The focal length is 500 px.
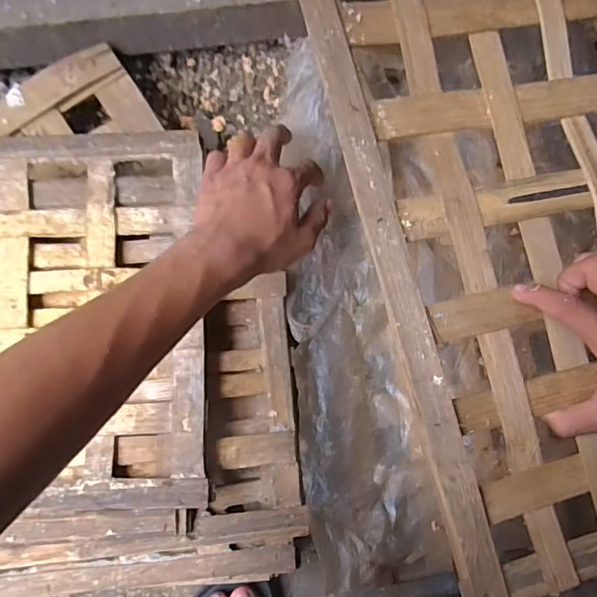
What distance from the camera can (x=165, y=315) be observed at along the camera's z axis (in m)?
0.303

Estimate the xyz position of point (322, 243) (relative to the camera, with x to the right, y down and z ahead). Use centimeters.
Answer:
(2.7, -5.1, 51.8)

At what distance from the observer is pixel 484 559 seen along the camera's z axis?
1.029 ft

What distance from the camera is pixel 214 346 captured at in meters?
0.536

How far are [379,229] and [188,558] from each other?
0.343 m

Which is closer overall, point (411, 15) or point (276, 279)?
point (411, 15)

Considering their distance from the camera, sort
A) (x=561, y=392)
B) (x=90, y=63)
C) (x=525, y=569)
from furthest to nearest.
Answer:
(x=90, y=63) > (x=561, y=392) > (x=525, y=569)

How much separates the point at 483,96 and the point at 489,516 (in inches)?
13.07

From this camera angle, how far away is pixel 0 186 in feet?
1.691

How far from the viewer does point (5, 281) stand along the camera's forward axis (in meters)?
0.500

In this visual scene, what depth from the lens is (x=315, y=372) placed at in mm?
476

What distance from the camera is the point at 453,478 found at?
12.97 inches

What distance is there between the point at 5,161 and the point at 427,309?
0.413 metres

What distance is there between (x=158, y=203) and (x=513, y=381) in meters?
0.362

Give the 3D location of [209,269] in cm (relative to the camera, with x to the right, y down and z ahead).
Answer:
(-5.5, -1.5, 33.7)

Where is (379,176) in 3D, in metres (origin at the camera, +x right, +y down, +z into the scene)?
(0.062, -0.087, 0.384)

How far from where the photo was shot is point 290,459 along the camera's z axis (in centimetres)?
44.8

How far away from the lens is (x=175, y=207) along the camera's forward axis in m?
0.494

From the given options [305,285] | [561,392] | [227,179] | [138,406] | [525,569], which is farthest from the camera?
[305,285]

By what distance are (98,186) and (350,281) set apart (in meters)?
0.249

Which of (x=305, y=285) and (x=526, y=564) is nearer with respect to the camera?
(x=526, y=564)

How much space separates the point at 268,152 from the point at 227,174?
38 mm

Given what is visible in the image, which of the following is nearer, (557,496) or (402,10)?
(557,496)
